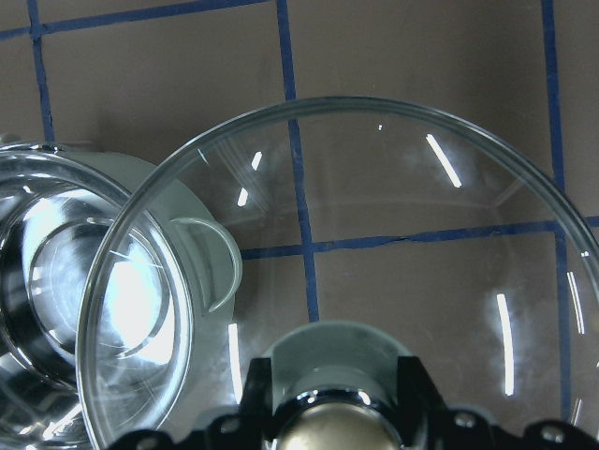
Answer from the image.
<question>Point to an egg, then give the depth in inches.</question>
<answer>can't see any egg</answer>
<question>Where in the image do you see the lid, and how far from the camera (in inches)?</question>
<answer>(374, 234), 16.2 inches</answer>
